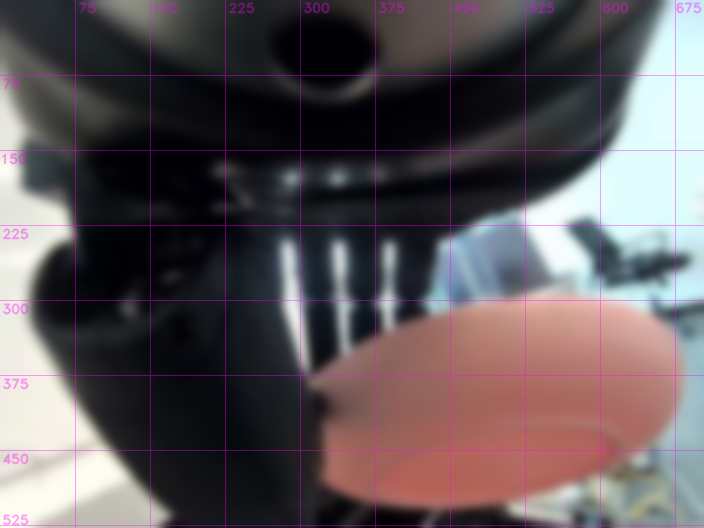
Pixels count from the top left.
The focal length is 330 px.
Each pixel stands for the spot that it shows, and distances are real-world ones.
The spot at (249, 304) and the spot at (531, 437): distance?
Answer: about 12.9 cm
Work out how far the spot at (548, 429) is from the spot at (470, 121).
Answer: about 12.6 cm
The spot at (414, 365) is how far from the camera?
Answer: about 10.0 cm
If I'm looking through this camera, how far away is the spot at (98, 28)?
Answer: about 3.8 cm
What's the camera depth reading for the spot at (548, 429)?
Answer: about 12.6 cm
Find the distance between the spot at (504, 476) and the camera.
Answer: about 15.6 cm
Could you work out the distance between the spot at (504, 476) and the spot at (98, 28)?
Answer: about 19.9 cm
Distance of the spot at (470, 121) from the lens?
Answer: about 5.0 cm
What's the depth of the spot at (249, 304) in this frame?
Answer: about 6.1 cm
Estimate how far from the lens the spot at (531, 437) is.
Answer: about 13.2 cm
